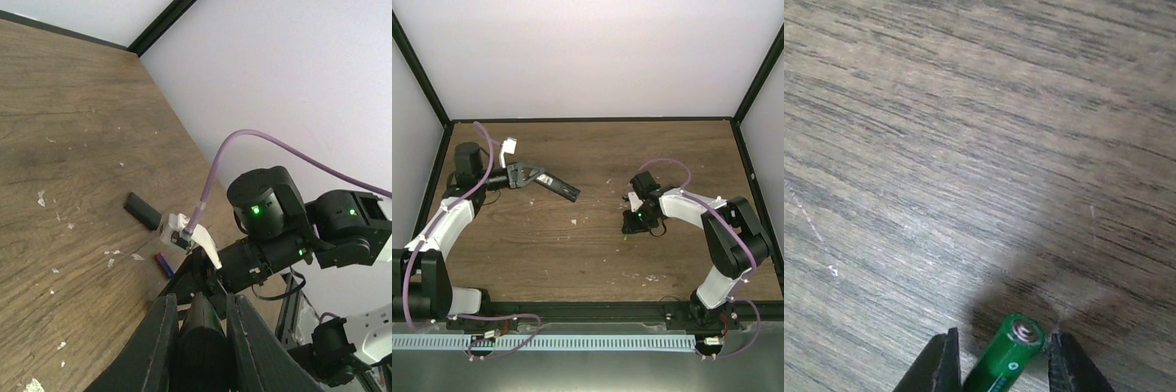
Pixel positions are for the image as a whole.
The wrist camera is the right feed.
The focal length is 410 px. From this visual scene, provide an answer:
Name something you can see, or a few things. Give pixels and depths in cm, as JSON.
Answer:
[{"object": "green battery", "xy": [1000, 371], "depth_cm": 9.2}]

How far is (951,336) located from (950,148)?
42 millimetres

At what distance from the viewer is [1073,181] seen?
8.3 cm

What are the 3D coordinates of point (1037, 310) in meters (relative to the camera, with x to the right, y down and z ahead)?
(0.013, 0.026, 0.094)

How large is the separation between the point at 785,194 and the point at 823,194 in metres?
0.013

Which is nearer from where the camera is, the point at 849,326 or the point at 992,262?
the point at 992,262

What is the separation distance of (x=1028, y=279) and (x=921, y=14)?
0.201ft

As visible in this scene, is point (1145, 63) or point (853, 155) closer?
point (1145, 63)

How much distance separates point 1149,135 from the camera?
0.248 feet

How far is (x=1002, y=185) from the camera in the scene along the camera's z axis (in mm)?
90

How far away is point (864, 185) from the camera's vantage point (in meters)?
0.104

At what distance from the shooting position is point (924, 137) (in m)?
0.094

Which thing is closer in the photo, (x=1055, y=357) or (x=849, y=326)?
(x=1055, y=357)

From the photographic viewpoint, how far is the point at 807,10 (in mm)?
98

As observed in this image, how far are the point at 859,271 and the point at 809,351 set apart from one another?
0.037 m

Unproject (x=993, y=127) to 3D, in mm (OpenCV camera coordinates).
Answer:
(3, -14, 87)

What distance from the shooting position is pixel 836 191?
10.8 centimetres

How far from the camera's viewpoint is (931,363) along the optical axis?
0.077m
